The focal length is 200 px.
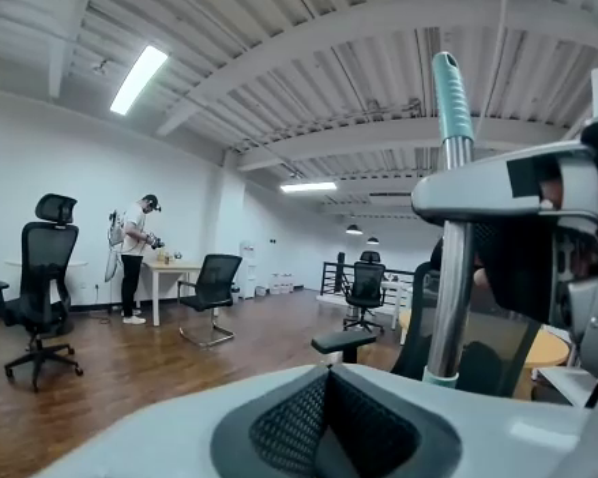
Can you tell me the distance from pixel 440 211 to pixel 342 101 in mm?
2801

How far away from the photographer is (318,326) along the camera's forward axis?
2887 mm

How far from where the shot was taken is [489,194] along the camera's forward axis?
76 millimetres

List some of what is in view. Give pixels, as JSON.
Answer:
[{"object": "handle", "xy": [454, 281]}]

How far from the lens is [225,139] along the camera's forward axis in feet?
11.77

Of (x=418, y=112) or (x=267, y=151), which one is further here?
(x=267, y=151)

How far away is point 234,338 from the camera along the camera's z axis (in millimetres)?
2193

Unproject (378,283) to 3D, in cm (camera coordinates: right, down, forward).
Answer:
(120.8, 67.9, 293.6)

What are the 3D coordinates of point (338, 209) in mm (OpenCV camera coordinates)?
(1094, -860, 5711)

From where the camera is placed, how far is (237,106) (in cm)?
264.8

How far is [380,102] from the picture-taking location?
216.2 cm

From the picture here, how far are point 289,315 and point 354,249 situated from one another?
9.614 ft

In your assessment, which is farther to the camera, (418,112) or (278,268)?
(278,268)

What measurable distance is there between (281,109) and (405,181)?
9.460 ft

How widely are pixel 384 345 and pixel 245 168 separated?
384.0 cm

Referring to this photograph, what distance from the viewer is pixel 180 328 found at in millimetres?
2132

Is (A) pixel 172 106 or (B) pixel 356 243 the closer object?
(A) pixel 172 106

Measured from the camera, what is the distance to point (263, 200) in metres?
4.73
